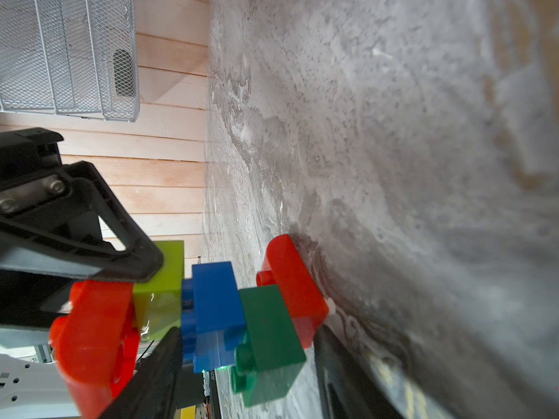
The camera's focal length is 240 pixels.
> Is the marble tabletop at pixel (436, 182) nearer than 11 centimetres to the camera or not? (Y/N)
Y
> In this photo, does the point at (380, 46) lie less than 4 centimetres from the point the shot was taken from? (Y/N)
N
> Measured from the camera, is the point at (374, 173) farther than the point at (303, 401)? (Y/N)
N
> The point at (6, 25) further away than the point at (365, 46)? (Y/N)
Y
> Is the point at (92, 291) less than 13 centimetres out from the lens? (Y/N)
Y
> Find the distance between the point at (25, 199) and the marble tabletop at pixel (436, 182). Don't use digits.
sixteen centimetres
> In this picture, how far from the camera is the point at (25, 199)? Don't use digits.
nine centimetres
